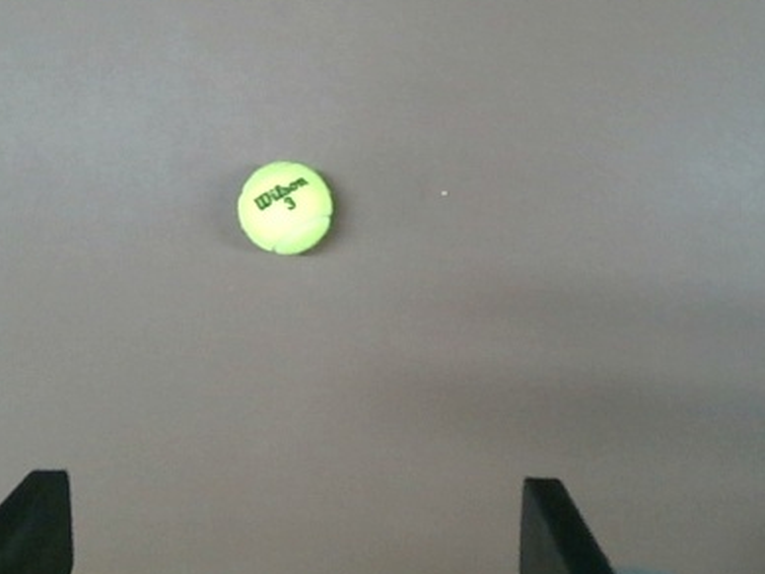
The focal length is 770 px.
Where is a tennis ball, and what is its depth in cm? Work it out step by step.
Position in the image: (284, 202)
Edges: (239, 208), (332, 208)
Size in pixels = 332 − 239 = 93 px
Real size ≈ 6.7 cm
Depth = focal length × real size ÷ size in pixels = 770 × 6.7 ÷ 93 = 55.5 cm
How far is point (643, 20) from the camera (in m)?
0.594
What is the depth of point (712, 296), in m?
0.601
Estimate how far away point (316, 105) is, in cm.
60.1
